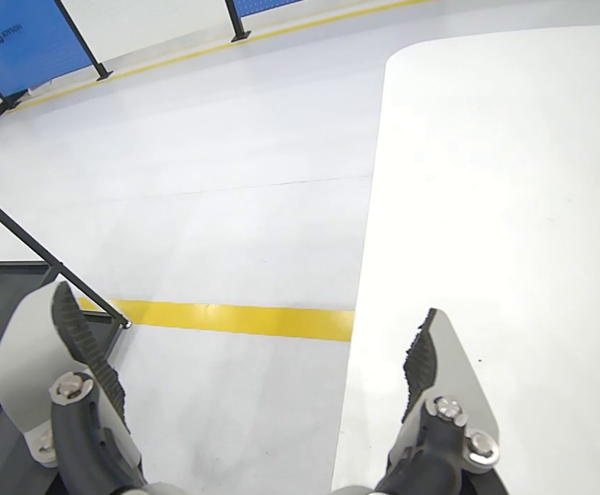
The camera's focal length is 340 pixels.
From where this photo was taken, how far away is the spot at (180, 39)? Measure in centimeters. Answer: ~273.3 centimeters
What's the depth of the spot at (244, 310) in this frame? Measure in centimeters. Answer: ~104.6 centimeters
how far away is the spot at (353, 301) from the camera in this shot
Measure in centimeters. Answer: ~100.8 centimeters
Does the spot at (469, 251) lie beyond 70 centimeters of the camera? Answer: No
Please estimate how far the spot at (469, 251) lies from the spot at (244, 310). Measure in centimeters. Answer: ~84.0 centimeters
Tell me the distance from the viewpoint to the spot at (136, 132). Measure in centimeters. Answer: ~202.4 centimeters
